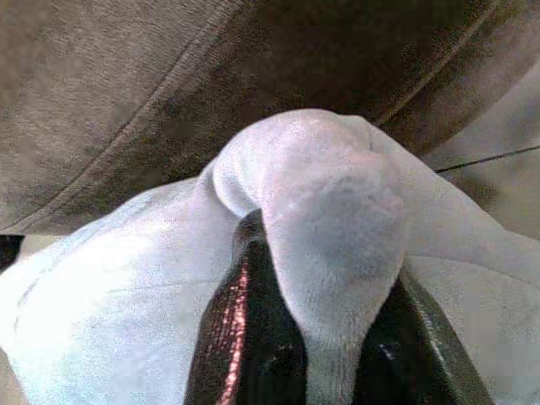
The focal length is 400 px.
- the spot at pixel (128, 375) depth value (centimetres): 11.3
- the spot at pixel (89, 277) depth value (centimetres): 12.8
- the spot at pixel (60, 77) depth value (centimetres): 15.7
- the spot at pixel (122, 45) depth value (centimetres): 14.9
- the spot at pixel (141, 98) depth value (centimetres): 16.1
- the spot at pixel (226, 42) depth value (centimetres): 15.0
